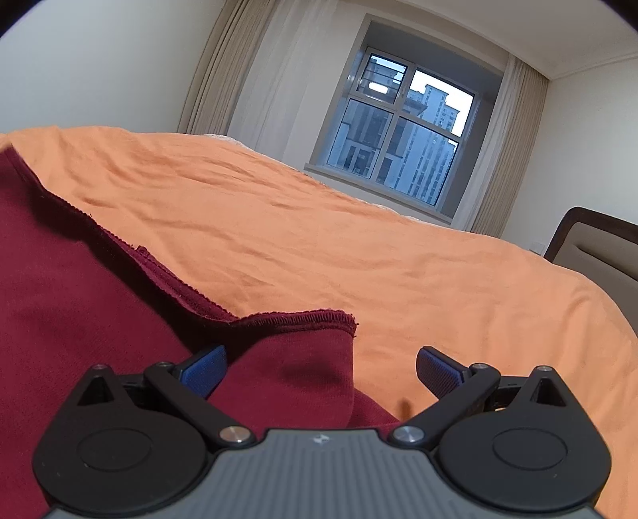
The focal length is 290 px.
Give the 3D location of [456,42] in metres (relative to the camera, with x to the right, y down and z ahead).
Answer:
(1.336, -2.370, 2.019)

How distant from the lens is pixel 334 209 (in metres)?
0.477

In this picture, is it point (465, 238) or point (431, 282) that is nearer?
point (431, 282)

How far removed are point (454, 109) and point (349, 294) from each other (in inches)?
147.64

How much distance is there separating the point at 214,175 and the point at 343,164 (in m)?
3.054

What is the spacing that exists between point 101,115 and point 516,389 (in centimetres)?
250.9

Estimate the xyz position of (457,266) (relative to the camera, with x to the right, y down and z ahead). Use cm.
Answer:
(19.8, -1.9, 40.6)

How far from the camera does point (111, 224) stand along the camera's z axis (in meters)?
0.189

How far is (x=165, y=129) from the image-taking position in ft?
7.570

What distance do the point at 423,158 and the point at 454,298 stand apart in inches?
133.08

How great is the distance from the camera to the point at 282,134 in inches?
98.35

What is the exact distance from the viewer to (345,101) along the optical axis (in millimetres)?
2877

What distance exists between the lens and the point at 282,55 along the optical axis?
220.6 cm

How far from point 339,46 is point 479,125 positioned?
1.834 meters

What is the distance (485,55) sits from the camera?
6.579ft

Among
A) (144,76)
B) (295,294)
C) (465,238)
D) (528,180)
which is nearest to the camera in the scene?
(295,294)

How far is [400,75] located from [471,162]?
134.9 centimetres

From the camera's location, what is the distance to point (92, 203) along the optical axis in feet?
0.708

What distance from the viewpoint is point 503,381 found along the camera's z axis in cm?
8.2

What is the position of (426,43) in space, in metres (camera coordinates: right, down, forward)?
(1.075, -2.441, 2.193)

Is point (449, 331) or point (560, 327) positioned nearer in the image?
point (449, 331)

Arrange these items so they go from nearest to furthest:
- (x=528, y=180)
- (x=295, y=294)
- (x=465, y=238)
(x=295, y=294)
(x=465, y=238)
(x=528, y=180)
